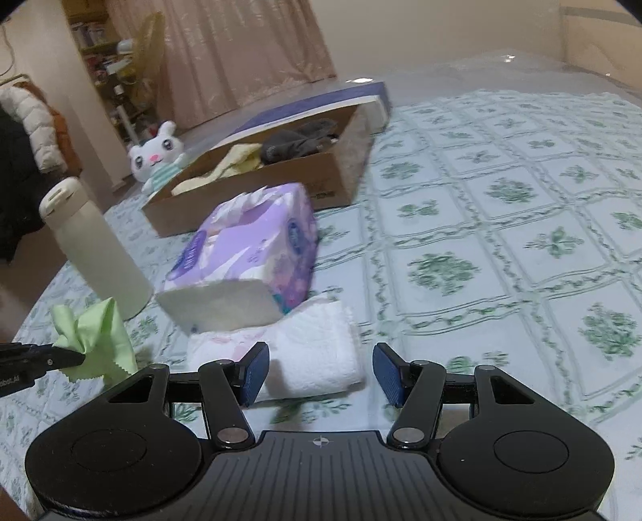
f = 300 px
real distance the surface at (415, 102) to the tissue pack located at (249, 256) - 0.58 meters
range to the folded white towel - 0.16 meters
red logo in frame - 0
